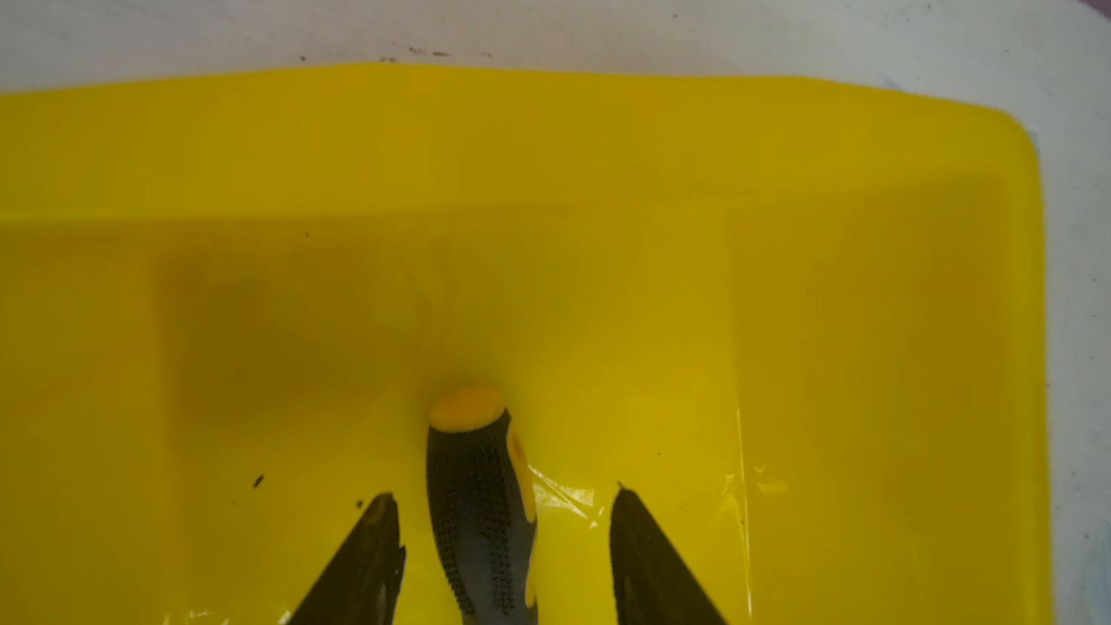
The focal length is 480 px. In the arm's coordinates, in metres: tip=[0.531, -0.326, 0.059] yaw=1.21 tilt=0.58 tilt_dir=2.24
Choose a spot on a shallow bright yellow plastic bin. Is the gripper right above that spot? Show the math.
Shallow bright yellow plastic bin: at (715, 381)
Spot straight below the gripper: (487, 501)
Gap right in the picture ≈ 0.083 m
Gap up in the picture ≈ 0.013 m
Picture right, in the arm's axes = (cos(yaw), sin(yaw)) = (cos(1.21), sin(1.21)) = (0.353, 0.936)
Picture up, in the arm's axes = (-sin(yaw), cos(yaw)) = (-0.936, 0.353)
Move = gap right × picture right + gap up × picture up = 0.083 × (0.353, 0.936) + 0.013 × (-0.936, 0.353) = (0.017, 0.082) m
New position = tip + move = (0.531, -0.326) + (0.017, 0.082) = (0.548, -0.244) m
Length of the move = √(0.017² + 0.082²) = 0.084 m
Lined up (within 0.02 m)? 0.084 ≥ 0.02, so no
